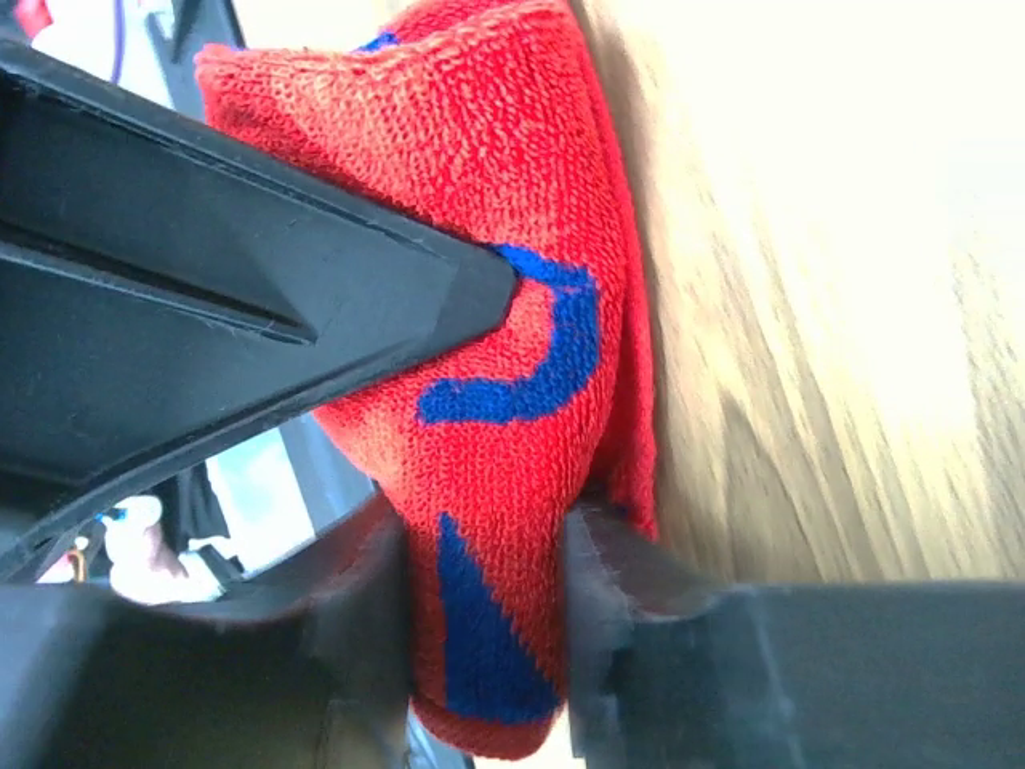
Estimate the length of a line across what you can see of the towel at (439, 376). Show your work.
True size ~ 6.0 cm
Endpoints: (318, 419), (646, 303)
Size in pixels = sqrt((646 - 318)**2 + (419 - 303)**2) = 348 px
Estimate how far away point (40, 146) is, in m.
0.075
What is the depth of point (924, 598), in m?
0.033
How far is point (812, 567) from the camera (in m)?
0.099
